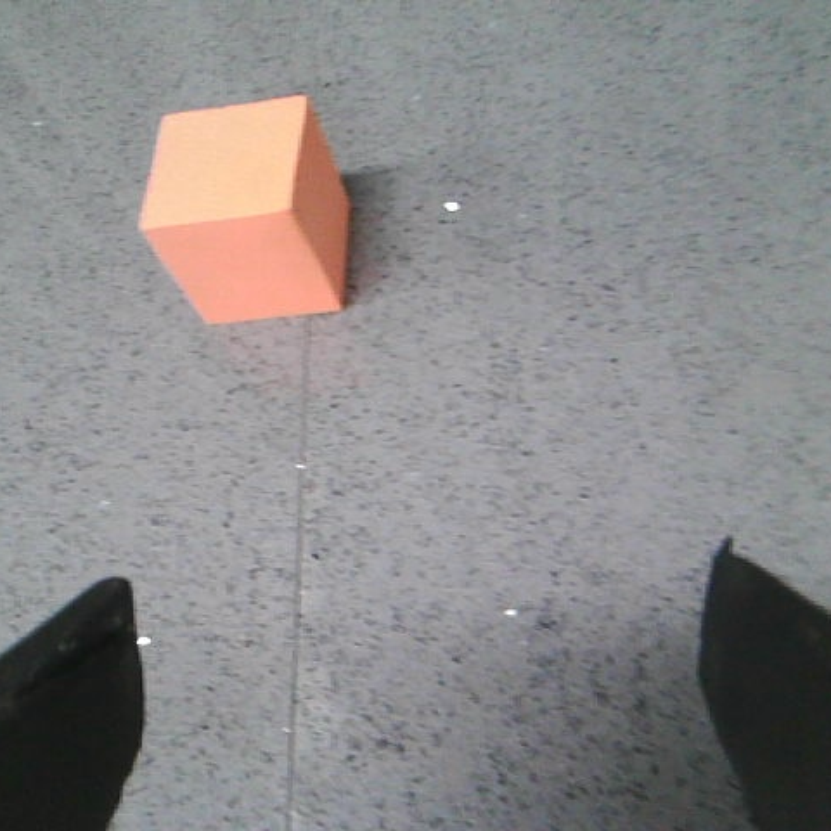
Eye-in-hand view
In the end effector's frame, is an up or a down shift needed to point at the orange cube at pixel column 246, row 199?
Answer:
up
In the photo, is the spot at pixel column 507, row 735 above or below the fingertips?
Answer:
below
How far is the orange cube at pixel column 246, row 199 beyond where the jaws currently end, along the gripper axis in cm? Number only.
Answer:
22.1
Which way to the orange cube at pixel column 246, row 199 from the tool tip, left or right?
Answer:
left
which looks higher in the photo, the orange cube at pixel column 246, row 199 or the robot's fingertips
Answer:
the orange cube at pixel column 246, row 199
